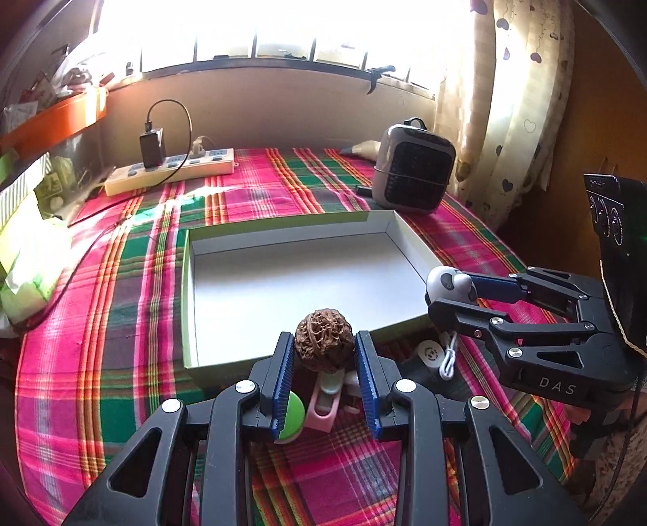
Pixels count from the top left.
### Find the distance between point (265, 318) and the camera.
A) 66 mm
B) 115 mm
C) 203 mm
C

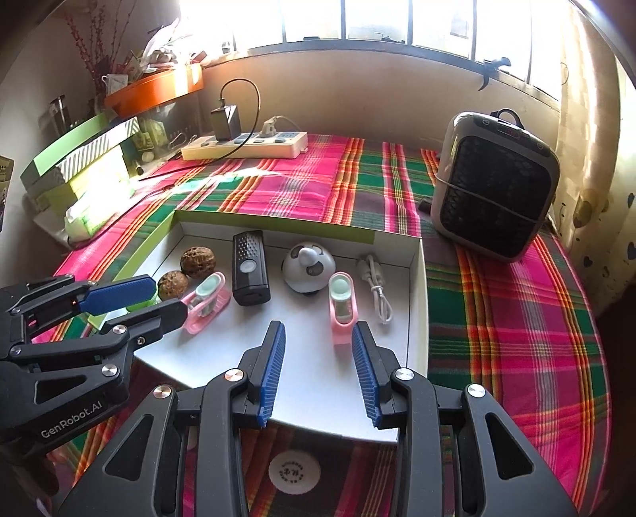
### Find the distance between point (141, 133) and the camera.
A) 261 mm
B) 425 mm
B

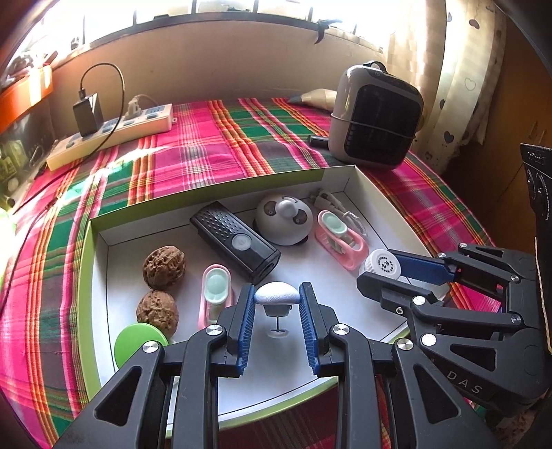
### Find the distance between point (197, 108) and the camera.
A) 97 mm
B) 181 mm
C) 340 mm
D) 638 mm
C

